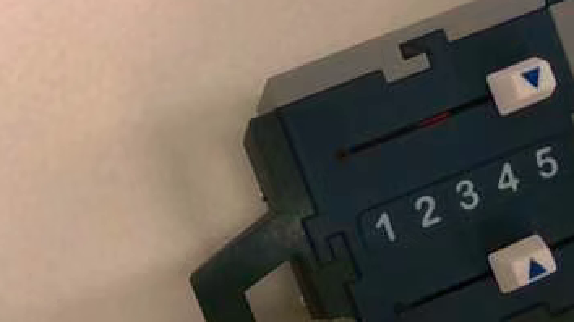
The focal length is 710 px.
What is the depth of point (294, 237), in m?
0.23
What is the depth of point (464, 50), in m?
0.24
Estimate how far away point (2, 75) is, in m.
0.30
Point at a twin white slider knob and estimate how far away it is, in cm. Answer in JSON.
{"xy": [522, 267], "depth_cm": 22.4}
